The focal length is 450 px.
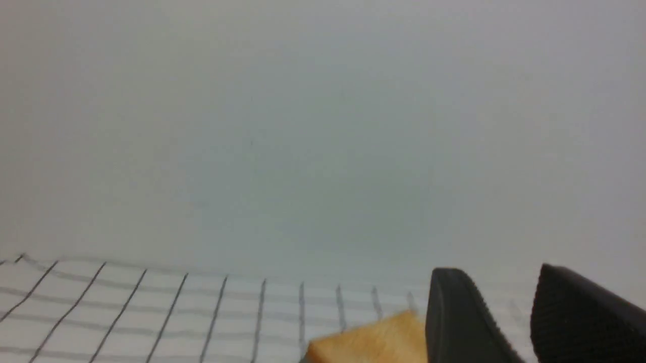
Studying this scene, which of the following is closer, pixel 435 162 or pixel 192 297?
pixel 192 297

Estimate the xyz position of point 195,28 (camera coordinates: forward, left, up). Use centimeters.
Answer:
(49.0, 13.9, 17.0)

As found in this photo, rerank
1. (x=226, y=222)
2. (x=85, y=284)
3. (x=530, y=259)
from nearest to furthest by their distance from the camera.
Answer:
(x=85, y=284)
(x=226, y=222)
(x=530, y=259)

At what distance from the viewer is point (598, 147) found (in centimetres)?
61.9

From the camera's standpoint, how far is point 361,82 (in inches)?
21.20

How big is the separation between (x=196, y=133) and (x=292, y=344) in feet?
0.861

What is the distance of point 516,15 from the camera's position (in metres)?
0.535

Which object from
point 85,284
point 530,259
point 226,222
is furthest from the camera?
point 530,259

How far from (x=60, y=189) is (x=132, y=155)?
93 mm

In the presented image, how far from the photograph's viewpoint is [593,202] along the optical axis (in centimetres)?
65.0

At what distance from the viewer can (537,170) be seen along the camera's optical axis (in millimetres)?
618

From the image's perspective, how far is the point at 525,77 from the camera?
56.7 cm

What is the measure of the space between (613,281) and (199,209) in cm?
62.1

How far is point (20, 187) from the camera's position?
0.527m

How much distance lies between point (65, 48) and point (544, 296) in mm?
524

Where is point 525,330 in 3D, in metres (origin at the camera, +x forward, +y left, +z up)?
(0.536, -0.234, -0.168)

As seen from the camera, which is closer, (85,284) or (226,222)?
(85,284)

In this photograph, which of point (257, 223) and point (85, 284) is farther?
point (257, 223)

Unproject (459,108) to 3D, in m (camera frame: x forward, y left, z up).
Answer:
(0.569, -0.166, 0.098)

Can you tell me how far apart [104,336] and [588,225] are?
0.634 meters

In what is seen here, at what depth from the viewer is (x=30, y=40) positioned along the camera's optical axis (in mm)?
475

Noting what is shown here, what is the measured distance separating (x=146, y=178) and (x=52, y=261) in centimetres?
13.9

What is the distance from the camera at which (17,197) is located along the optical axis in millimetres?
530
